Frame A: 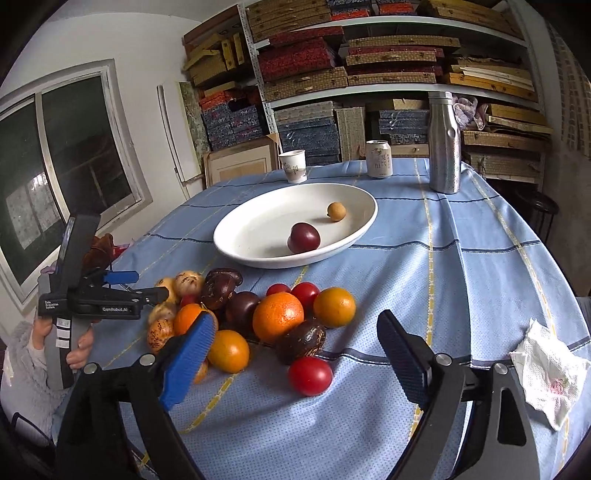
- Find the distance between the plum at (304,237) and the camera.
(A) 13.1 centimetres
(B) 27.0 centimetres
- B
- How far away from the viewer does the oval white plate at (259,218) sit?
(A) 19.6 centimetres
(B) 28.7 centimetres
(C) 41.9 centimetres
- C
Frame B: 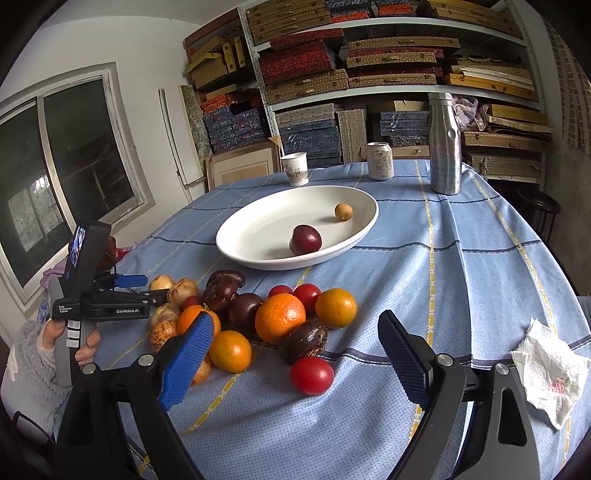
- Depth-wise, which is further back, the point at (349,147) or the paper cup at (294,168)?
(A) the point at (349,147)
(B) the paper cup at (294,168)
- A
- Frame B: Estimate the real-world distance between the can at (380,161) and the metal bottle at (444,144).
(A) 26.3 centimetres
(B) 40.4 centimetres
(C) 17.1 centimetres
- C
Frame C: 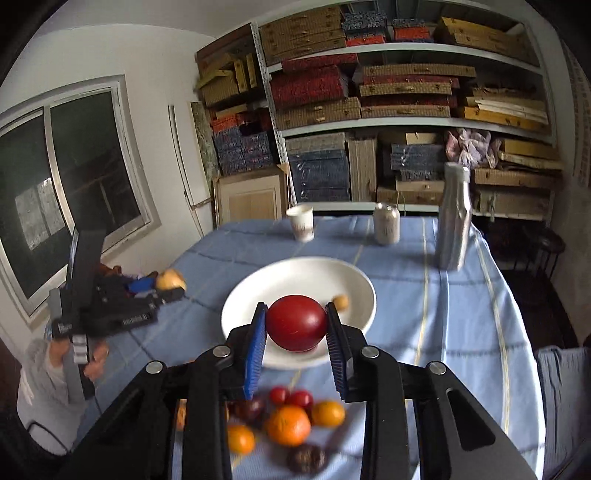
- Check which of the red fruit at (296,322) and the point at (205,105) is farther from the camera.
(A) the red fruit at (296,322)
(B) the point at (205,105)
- B
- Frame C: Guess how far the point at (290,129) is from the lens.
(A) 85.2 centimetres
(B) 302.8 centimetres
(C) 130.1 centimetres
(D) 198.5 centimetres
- C
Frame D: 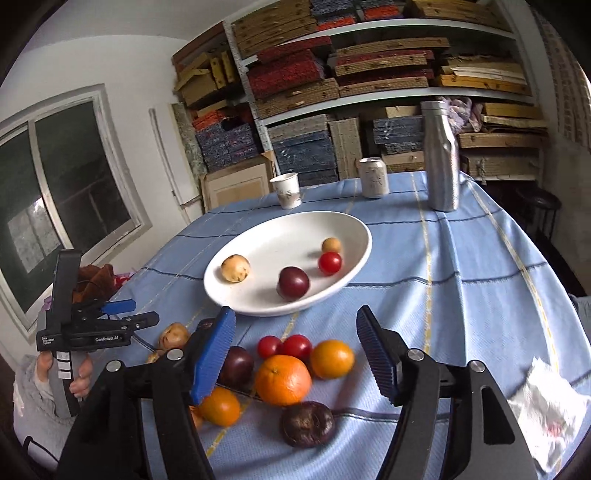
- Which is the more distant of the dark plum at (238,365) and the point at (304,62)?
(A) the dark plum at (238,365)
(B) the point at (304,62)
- B
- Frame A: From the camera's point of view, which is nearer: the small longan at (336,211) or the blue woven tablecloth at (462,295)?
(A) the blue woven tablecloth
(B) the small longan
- A
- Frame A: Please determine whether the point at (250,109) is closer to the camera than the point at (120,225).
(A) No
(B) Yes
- A
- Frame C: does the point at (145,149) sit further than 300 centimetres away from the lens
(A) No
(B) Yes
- A
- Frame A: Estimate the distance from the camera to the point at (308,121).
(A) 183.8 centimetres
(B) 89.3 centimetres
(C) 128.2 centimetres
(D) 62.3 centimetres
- C
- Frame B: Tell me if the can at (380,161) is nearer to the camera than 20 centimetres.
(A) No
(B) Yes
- A
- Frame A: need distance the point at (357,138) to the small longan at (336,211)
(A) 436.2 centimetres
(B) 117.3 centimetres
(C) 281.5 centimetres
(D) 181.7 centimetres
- B
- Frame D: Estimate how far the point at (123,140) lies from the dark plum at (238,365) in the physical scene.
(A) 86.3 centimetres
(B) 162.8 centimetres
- B
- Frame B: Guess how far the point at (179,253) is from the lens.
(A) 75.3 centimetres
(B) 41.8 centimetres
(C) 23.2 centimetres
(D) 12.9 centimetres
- B
